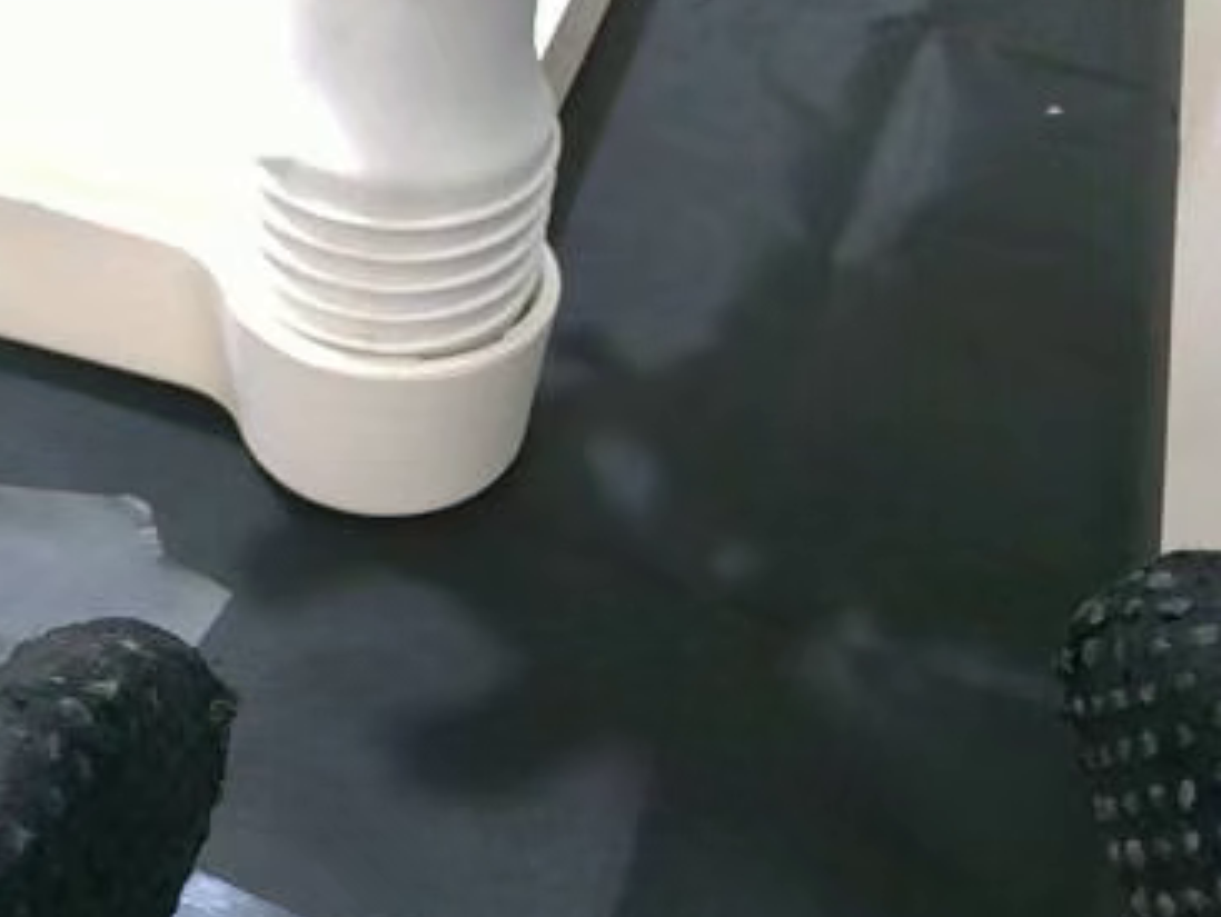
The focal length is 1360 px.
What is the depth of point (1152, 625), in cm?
8.9
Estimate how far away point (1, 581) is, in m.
0.212
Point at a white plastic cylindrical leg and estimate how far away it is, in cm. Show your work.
Position in the image: (391, 291)
Endpoints: (257, 187), (547, 193)
Span in the image = sqrt((547 - 257)^2 + (193 - 187)^2) = 290 px
Real span ≈ 4.3 cm
Depth = focal length * real span / span in the image = 1360 * 4.3 / 290 = 20.2 cm
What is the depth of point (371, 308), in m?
0.203
